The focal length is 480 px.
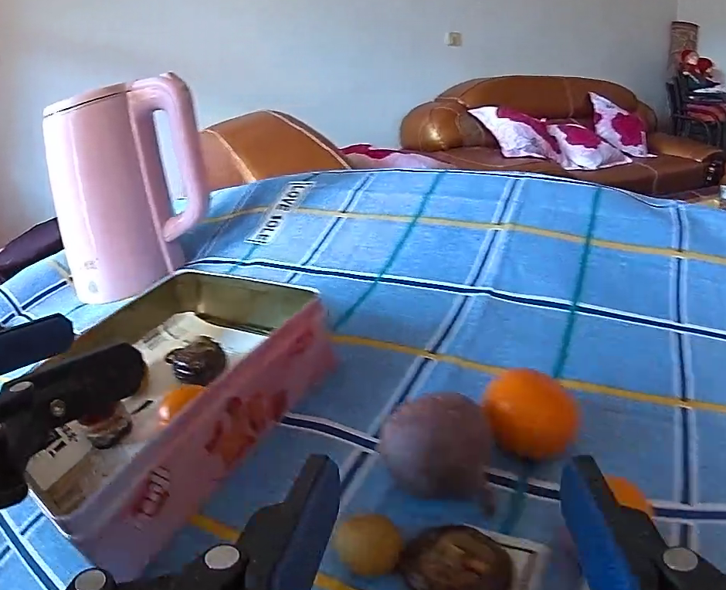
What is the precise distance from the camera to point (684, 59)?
2.871 metres

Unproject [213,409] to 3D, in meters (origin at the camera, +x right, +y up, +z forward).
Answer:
(-0.072, -0.052, 0.213)

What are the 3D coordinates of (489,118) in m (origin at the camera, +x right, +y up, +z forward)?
(0.613, 0.918, 2.255)

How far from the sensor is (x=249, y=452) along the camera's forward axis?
0.235m

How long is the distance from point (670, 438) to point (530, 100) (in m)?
2.774

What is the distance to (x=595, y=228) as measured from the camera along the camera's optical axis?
0.355 m

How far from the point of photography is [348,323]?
335 millimetres

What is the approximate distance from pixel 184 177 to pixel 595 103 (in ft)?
9.773

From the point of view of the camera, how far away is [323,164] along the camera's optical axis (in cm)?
120.0

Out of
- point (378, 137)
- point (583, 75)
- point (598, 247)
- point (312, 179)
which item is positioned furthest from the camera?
point (583, 75)

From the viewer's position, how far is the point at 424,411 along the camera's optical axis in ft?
0.604

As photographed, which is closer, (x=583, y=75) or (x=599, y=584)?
(x=599, y=584)

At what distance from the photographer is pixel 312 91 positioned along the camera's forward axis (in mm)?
2330

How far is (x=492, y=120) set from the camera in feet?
7.355

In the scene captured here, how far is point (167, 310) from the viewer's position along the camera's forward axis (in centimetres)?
35.4

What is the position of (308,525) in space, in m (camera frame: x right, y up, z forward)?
(-0.013, -0.047, 0.089)

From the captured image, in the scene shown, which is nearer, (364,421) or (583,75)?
(364,421)

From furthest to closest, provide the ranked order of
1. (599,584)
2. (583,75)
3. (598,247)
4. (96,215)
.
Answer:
(583,75), (96,215), (598,247), (599,584)

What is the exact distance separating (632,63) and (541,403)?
4.034 meters

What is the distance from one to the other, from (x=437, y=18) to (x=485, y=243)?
2.594 metres

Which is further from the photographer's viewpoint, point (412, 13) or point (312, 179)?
point (412, 13)

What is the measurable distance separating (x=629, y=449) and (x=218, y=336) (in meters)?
0.285

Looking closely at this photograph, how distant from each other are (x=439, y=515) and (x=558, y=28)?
11.335 feet
